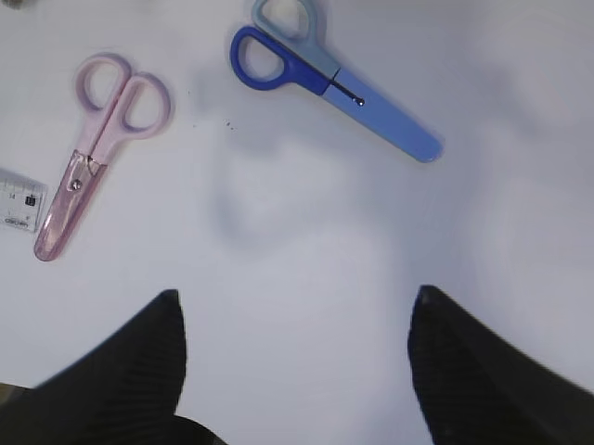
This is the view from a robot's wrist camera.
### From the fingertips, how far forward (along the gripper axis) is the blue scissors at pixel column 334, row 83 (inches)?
About 5.5 in along the axis.

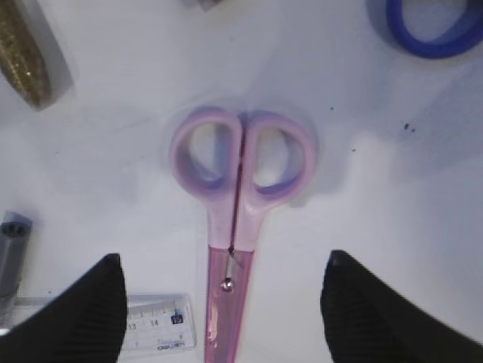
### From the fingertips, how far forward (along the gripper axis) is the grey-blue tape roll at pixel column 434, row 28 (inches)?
About 1.3 in along the axis.

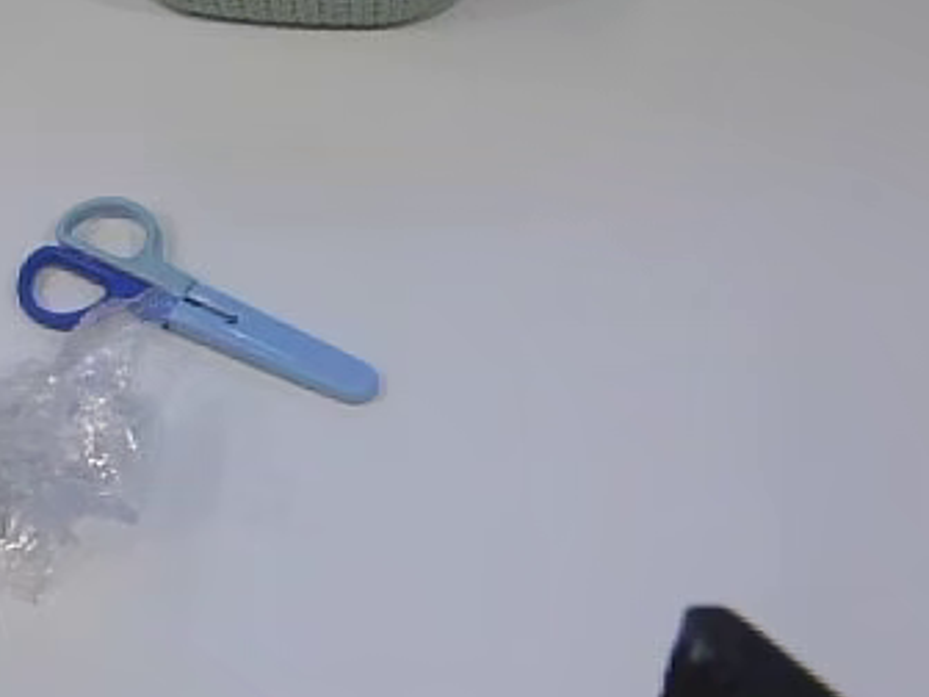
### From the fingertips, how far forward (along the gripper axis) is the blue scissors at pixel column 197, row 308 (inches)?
About 11.5 in along the axis.

